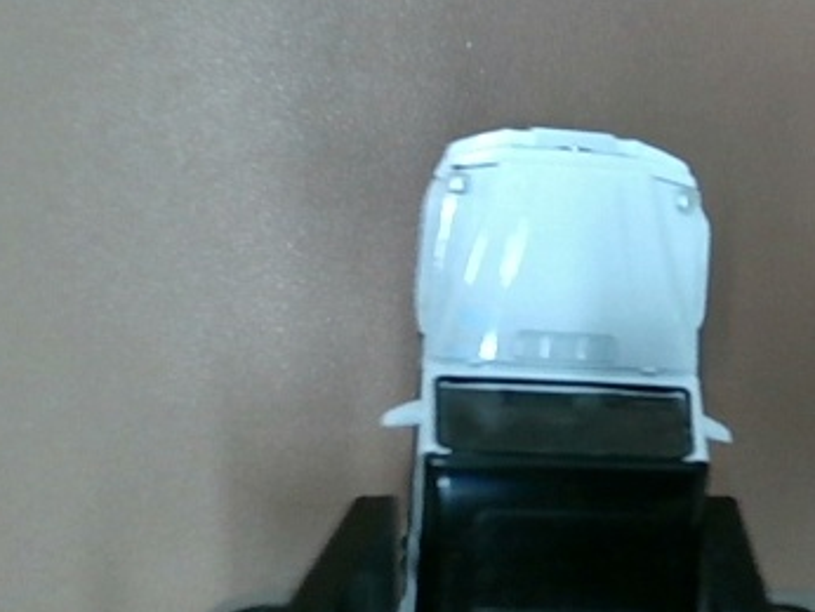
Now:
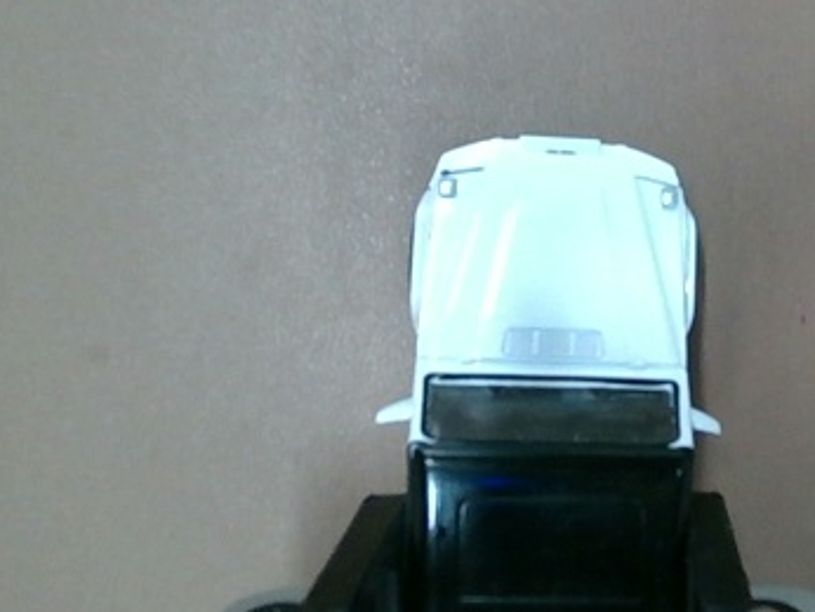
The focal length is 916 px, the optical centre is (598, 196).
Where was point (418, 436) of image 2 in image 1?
moved
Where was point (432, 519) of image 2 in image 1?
moved
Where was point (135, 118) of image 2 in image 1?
out of view
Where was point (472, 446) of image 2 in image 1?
moved
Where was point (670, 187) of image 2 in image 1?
moved
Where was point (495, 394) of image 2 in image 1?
moved
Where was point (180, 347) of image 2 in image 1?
out of view
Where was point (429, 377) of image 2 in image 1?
moved
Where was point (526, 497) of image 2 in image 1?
moved
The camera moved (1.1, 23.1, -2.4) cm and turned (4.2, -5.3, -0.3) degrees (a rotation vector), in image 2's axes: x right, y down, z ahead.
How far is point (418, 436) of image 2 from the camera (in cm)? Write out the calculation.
In image 1: it moved, so can't triangulate
Estimated depth ≈ 13.6 cm
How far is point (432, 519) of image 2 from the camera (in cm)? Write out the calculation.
In image 1: it moved, so can't triangulate
Estimated depth ≈ 13.3 cm
